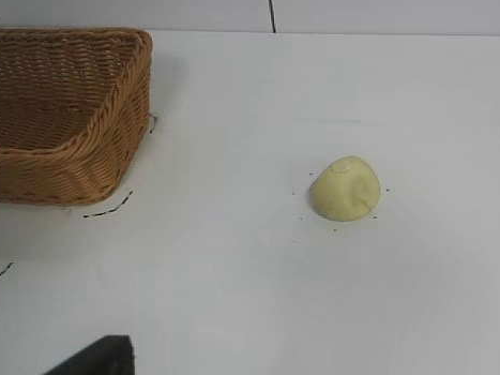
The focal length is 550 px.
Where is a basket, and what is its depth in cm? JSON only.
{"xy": [59, 117], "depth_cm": 59.4}
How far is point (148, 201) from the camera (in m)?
0.511
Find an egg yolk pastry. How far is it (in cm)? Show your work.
Position in the image: (346, 189)
Edges: (324, 217), (370, 166)
Size in pixels = sqrt((370 - 324)^2 + (217 - 166)^2) = 69 px
True size ≈ 6.1 cm
Distance = focal length * true size / size in pixels = 550 * 6.1 / 69 = 48.6 cm
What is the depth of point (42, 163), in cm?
44.2
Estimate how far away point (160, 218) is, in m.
0.497
